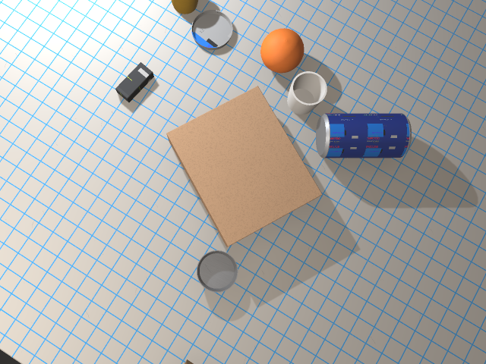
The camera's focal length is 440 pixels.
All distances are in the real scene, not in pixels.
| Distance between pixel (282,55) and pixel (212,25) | 14.2cm |
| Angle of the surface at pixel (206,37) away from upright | 90 deg |
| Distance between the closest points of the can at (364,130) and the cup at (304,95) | 1.5cm |
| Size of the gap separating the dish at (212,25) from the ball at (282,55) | 5.5cm |
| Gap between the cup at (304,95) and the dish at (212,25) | 12.7cm |
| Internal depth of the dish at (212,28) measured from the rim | 0.8cm |
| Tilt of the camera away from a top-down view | 11 deg |
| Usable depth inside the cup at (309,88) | 5.1cm |
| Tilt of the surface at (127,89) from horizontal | 1 deg |
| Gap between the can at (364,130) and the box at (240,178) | 3.4cm |
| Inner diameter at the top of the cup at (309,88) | 4.7cm |
